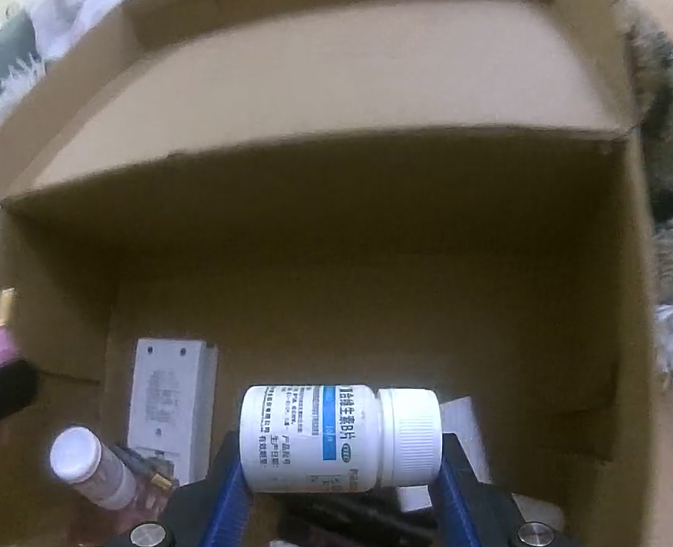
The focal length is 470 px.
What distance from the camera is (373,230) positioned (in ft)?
0.708

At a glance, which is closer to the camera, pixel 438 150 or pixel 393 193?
pixel 438 150

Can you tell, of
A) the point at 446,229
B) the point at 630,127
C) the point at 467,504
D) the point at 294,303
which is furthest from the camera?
the point at 294,303

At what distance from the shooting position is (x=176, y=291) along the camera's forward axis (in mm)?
270

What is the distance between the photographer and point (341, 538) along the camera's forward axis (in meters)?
0.193

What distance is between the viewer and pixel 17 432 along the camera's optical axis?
20.0cm

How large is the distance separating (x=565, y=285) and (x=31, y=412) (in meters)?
0.287

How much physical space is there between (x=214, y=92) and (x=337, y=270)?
109mm

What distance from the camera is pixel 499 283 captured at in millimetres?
220

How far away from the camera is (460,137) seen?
13.9 cm

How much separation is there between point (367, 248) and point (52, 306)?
181mm

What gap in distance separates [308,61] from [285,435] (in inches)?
6.55

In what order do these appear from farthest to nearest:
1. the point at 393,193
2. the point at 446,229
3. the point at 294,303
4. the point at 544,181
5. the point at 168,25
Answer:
the point at 168,25 > the point at 294,303 > the point at 446,229 > the point at 393,193 > the point at 544,181

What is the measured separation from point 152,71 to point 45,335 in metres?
0.168

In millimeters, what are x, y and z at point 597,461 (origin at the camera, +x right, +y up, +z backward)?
(96, -66, -144)

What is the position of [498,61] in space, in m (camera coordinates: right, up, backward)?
(0.063, 0.085, -0.166)

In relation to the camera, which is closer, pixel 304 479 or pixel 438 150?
pixel 304 479

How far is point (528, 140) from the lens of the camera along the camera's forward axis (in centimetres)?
13.4

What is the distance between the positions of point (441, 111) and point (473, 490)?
11.3 cm

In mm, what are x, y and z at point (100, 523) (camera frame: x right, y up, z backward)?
(-129, -131, -207)

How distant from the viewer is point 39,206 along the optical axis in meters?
0.202

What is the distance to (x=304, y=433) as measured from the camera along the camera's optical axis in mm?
98

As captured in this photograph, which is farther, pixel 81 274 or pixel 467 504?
pixel 81 274
